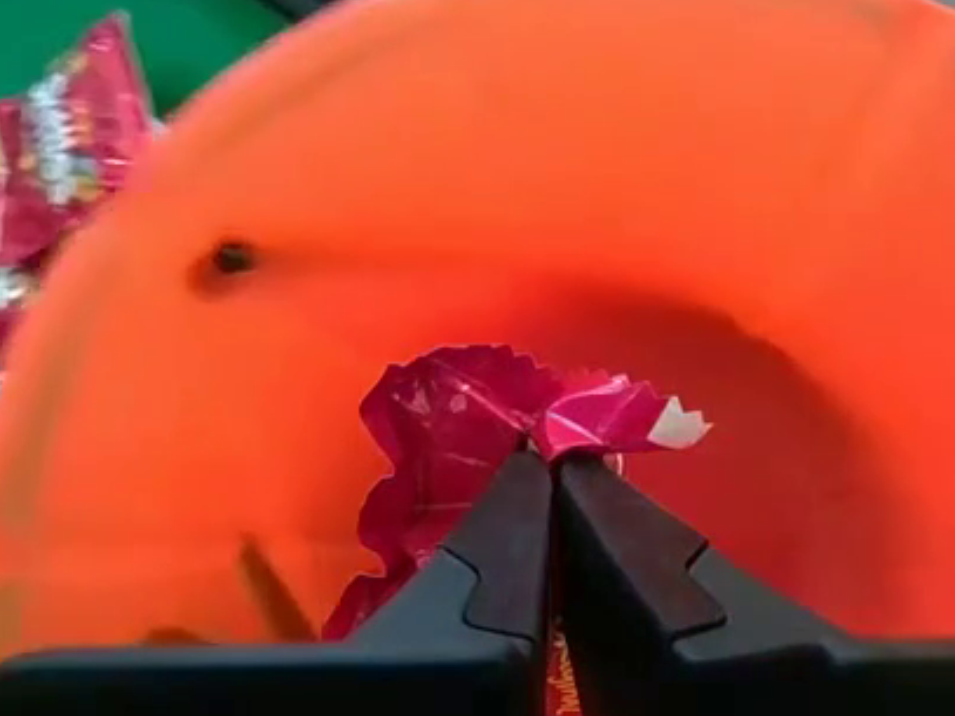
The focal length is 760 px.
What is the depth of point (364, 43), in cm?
11.8
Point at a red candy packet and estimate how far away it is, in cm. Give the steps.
Pixel: (73, 130)
Edge pixels: (7, 184), (144, 81)
Size in the image = √((144 - 7)² + (184 - 81)²) = 171 px
True size ≈ 6.3 cm
Depth = focal length · true size / size in the image = 760 · 6.3 / 171 = 28.0 cm
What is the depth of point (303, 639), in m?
0.184
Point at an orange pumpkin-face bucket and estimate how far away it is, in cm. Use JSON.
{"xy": [667, 160], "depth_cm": 15.5}
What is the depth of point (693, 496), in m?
0.206
